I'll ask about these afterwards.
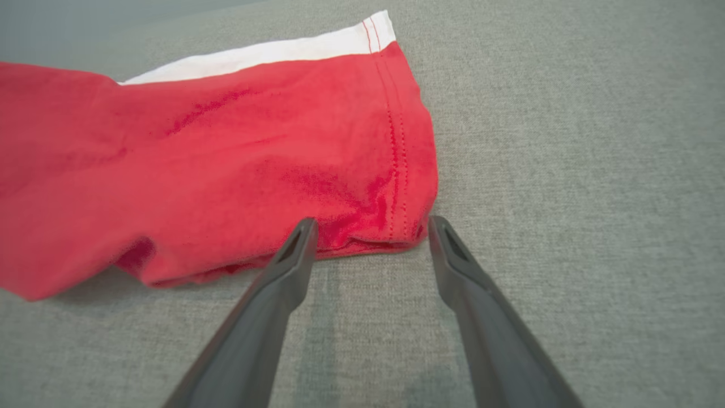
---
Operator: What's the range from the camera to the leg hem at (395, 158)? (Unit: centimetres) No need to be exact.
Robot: As far as I can tell, the leg hem at (395, 158) is 12 cm from the camera.
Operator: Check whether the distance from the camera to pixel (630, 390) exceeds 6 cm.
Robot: Yes
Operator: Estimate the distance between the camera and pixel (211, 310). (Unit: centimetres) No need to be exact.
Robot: Looking through the camera, pixel (211, 310) is about 12 cm away.
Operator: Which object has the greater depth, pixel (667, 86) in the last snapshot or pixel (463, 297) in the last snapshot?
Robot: Measured from the camera, the farther of pixel (667, 86) in the last snapshot and pixel (463, 297) in the last snapshot is pixel (667, 86) in the last snapshot.
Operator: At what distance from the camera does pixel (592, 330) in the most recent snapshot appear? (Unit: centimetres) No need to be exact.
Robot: From the lens, pixel (592, 330) in the most recent snapshot is about 10 cm away.
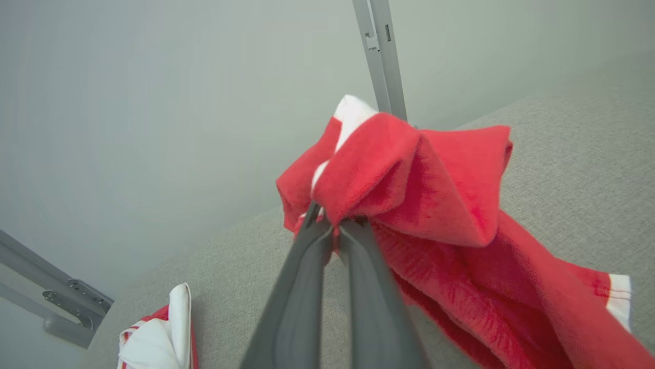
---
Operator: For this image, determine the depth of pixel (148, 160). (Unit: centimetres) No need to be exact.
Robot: The camera is separated from pixel (148, 160) by 57 cm.
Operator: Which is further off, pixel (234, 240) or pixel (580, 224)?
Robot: Ranking pixel (234, 240) and pixel (580, 224) by depth, the farther comes out as pixel (234, 240).
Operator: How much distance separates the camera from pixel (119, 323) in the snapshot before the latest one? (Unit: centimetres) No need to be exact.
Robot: Pixel (119, 323) in the snapshot before the latest one lies at roughly 12 cm from the camera.
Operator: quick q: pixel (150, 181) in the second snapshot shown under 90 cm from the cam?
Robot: Yes
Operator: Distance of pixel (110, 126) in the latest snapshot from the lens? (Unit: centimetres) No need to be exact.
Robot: Pixel (110, 126) in the latest snapshot is at a depth of 52 cm.
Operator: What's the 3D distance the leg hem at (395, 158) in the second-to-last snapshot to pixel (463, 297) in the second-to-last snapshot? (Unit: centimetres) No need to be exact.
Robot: A string stretched from the leg hem at (395, 158) in the second-to-last snapshot to pixel (463, 297) in the second-to-last snapshot would measure 6 cm.
